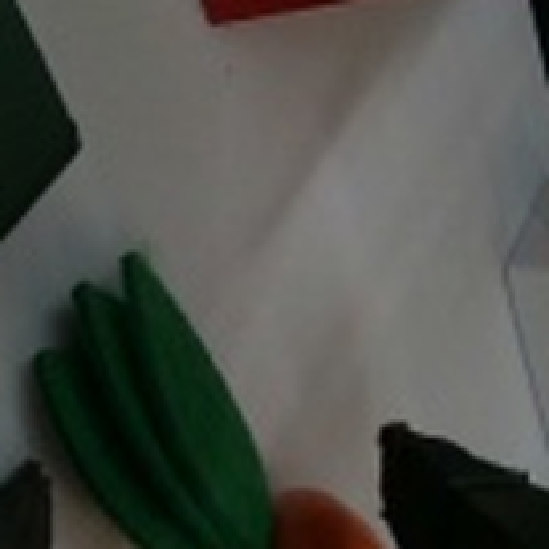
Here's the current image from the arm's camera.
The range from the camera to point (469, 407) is 25 cm.
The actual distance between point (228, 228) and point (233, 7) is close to 4 cm.
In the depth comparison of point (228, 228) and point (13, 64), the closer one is point (13, 64).
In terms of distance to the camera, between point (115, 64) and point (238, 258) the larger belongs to point (238, 258).
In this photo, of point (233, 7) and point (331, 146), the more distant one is point (331, 146).
